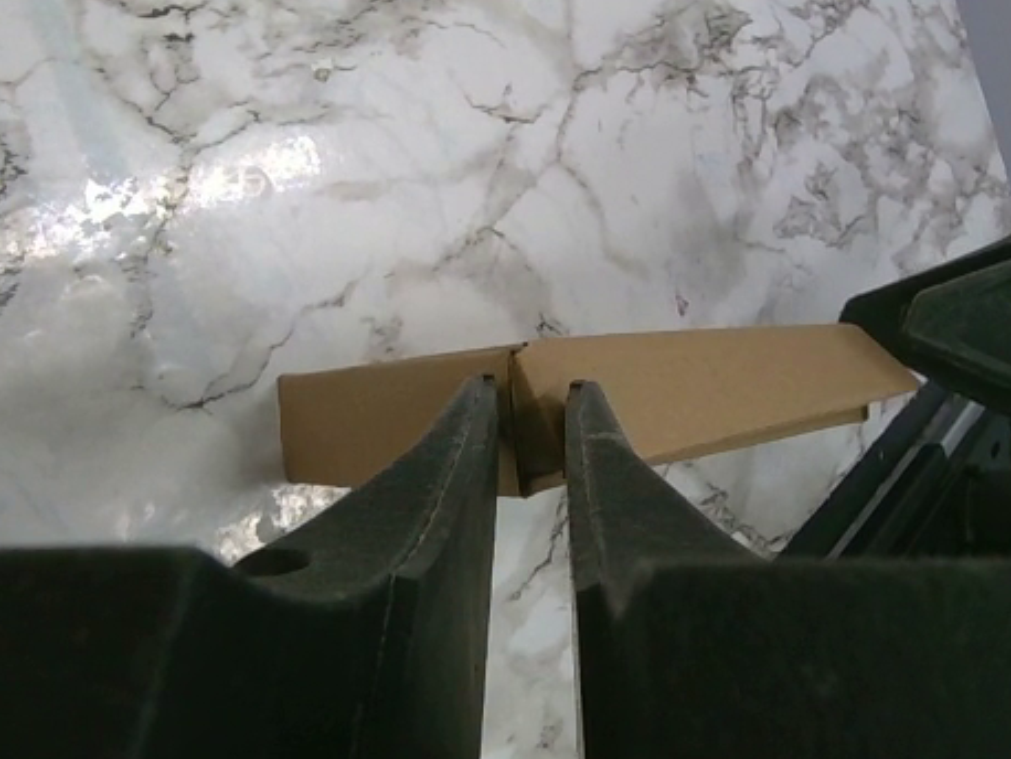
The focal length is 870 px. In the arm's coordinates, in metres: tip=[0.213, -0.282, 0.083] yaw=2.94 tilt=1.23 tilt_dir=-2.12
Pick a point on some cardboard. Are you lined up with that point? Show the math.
Cardboard: at (698, 393)
Spot straight below the gripper: (531, 404)
Error right in the picture: about 0.042 m
Error up in the picture: about 0.004 m
Picture right, in the arm's axes = (cos(yaw), sin(yaw)) = (cos(2.94), sin(2.94)) = (-0.980, 0.200)
Picture up, in the arm's axes = (-sin(yaw), cos(yaw)) = (-0.200, -0.980)
Move = error right * picture right + error up * picture up = 0.042 * (-0.980, 0.200) + 0.004 * (-0.200, -0.980) = (-0.042, 0.004) m
Goal = tip + move = (0.213, -0.282) + (-0.042, 0.004) = (0.171, -0.278) m
Distance to move = sqrt((-0.042)^2 + 0.004^2) = 0.042 m
Lined up (within 0.02 m)? 0.042 >= 0.02, so no
